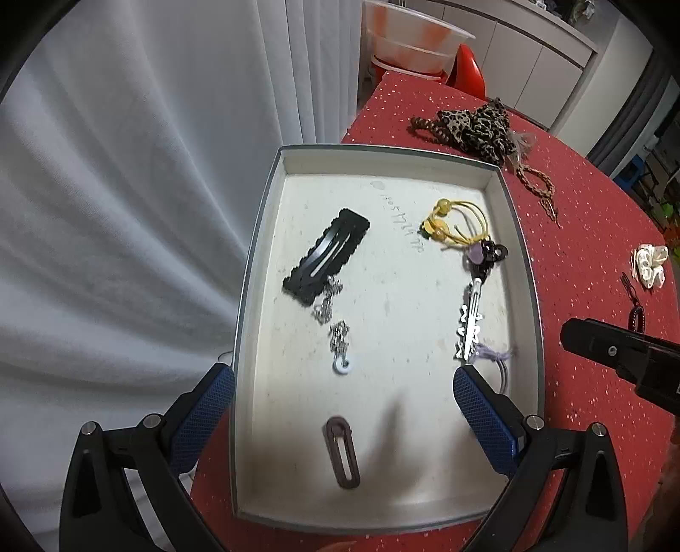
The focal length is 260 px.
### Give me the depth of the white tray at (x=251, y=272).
170 mm

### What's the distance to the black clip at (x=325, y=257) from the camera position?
196 mm

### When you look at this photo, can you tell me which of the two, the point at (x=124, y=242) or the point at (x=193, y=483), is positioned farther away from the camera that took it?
The point at (x=124, y=242)

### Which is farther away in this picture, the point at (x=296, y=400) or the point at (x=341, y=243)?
The point at (x=341, y=243)

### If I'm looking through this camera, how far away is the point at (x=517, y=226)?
181 mm

